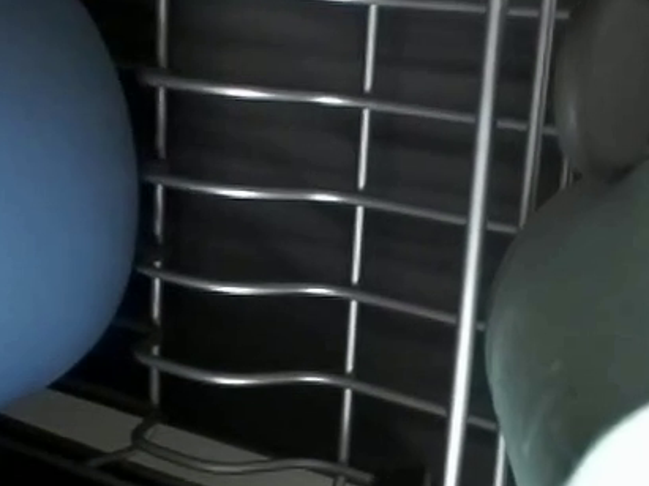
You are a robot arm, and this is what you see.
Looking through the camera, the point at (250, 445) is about 0.44m away.
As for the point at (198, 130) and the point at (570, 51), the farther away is the point at (198, 130).
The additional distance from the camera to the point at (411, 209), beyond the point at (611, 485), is 0.21m.
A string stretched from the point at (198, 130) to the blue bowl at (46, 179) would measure 0.07m.
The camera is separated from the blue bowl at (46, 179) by 0.38m.
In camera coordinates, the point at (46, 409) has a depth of 0.49m.
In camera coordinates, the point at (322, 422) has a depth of 0.41m.
